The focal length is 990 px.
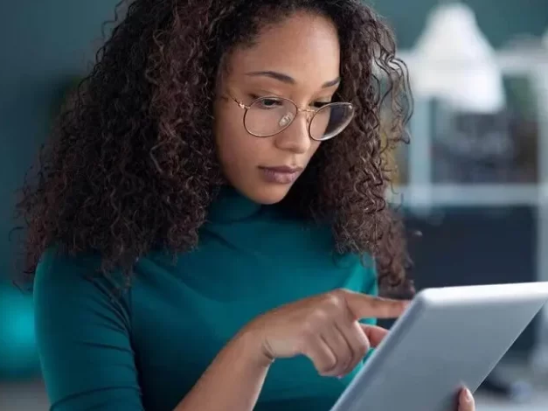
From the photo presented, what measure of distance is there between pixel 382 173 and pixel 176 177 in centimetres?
33

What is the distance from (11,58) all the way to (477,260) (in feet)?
8.31

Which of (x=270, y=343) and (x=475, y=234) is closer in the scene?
(x=270, y=343)

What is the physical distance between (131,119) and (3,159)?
13.4 ft

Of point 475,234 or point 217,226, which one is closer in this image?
point 217,226

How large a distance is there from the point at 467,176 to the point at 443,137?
203 millimetres

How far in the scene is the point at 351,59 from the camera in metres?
1.17

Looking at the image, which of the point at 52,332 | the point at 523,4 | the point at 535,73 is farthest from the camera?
the point at 523,4

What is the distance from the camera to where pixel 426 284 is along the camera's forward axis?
4129mm

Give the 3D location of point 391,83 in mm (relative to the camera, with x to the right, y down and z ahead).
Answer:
(157, -162, 1315)

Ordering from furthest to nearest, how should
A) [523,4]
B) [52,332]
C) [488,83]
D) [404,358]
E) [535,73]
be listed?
[523,4]
[535,73]
[488,83]
[52,332]
[404,358]

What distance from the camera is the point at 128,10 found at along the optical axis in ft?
3.81

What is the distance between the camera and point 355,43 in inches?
45.8

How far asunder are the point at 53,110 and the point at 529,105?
7.60 ft

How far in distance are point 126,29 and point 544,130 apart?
343cm

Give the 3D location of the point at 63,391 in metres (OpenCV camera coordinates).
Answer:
(-0.21, 0.19, 1.01)

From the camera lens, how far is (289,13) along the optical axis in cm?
108

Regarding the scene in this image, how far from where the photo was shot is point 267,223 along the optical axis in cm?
122

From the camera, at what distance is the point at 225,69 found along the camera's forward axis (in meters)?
1.09

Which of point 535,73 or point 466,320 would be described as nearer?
point 466,320

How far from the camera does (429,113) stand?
15.5ft

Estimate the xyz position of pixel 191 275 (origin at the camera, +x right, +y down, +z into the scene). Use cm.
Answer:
(-9, 8, 113)

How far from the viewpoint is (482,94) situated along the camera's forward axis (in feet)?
12.3
